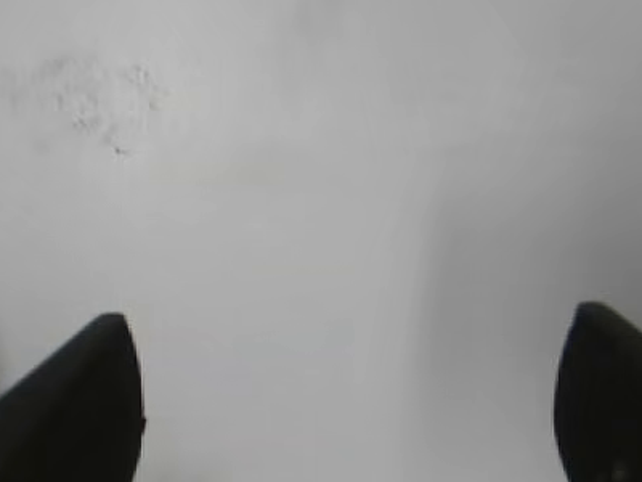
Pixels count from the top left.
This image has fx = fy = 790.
### Distance, the surface at (116, 328) to the surface at (406, 187)? Tell me briefly.
Close to 9.1 inches.

### Is it the surface at (116, 328) or the surface at (58, 270) that's farther from the camera? Tell me briefly.
The surface at (58, 270) is more distant.

### Depth reading at the surface at (206, 85)? Tell me briefly.
I'd say 13.0 inches.

### Please report the distance between the lens and the surface at (53, 21). Tell me briefly.
The camera is 13.0 inches from the surface at (53, 21).

### distance camera the surface at (357, 246)
Tell me briefly.
About 13.3 inches.

### is the camera less than 8 inches away from the surface at (406, 187)
No

### How far does the camera sit from the surface at (48, 108)? Tell me briefly.
The depth is 13.3 inches.

### I'm wondering how far the surface at (357, 246) is from the surface at (58, 270). Tell me briefly.
Estimated: 5.1 inches.

